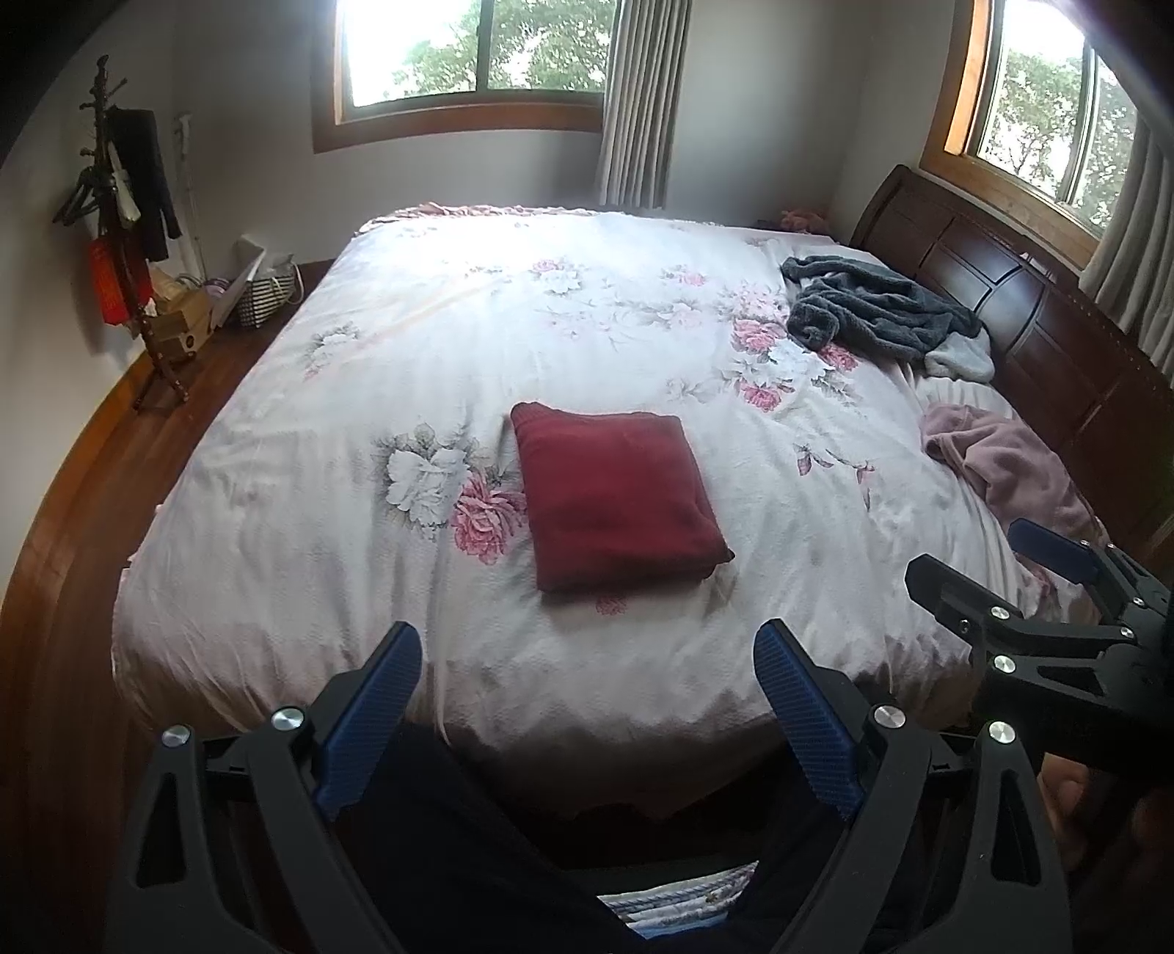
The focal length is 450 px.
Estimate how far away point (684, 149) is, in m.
1.59
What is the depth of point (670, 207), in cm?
183.1
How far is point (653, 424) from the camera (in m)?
0.67
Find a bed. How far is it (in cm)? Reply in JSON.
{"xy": [441, 353], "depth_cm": 83.2}
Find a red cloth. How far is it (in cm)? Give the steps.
Pixel: (617, 503)
Edge pixels: (526, 505), (701, 477)
Size in pixels = sqrt((701 - 526)^2 + (505 - 477)^2) = 177 px
Actual size ≈ 24.3 cm
Depth = focal length * actual size / size in pixels = 450 * 24.3 / 177 = 61.8 cm
